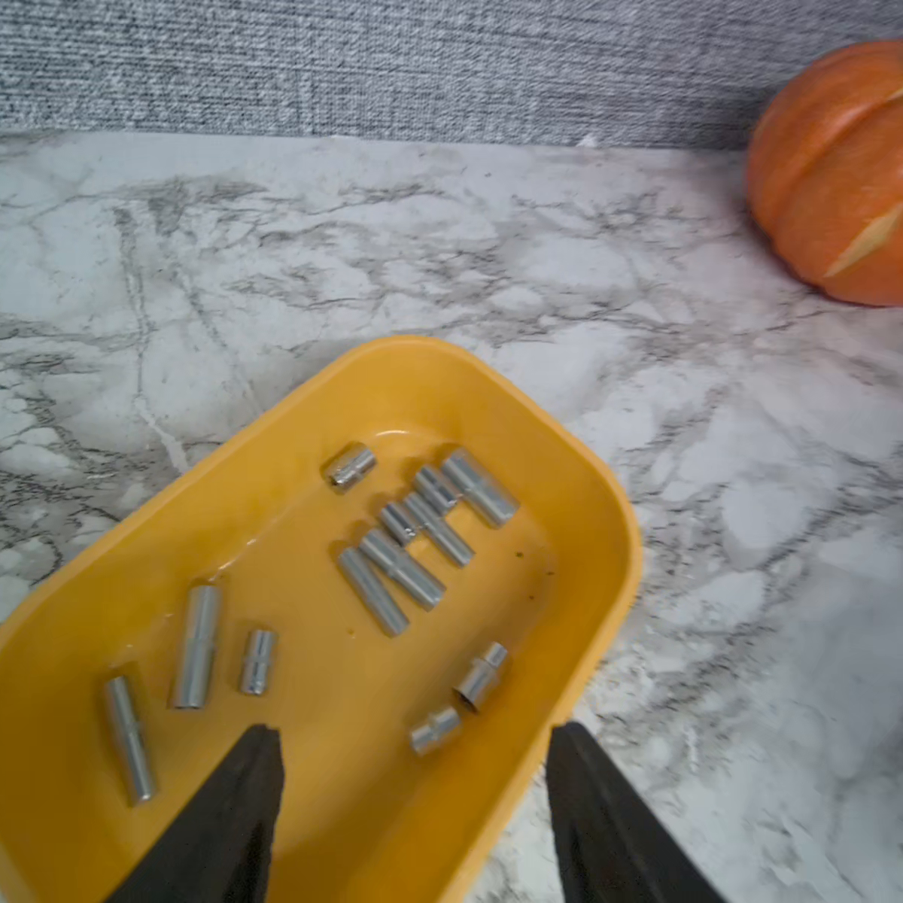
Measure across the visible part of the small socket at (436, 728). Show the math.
Real span: about 2.4 cm
Edges: (412, 749), (457, 712)
Apparent span = sqrt((457 - 412)^2 + (749 - 712)^2) = 58 px
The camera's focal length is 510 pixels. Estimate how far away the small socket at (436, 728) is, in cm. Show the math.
Distance = focal length * real span / apparent span = 510 * 2.4 / 58 = 21.1 cm
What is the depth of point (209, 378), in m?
0.284
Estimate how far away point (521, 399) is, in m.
0.237
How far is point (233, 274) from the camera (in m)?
0.321
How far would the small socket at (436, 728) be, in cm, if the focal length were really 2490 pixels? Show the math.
Distance = focal length * real span / apparent span = 2490 * 2.4 / 58 = 103.0 cm
